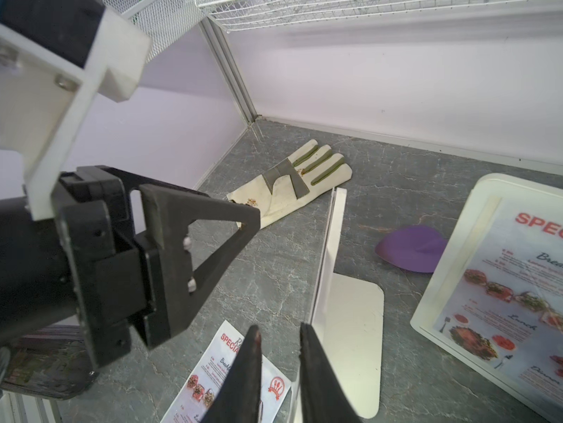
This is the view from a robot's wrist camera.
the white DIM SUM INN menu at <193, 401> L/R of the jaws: Left.
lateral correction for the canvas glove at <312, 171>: Right.
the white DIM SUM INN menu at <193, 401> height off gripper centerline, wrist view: 30 centimeters down.
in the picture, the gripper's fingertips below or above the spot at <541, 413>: Above.
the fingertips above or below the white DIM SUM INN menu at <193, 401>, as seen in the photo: Above.
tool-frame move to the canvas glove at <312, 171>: 7 centimeters right; 7 centimeters down; 42 centimeters forward.
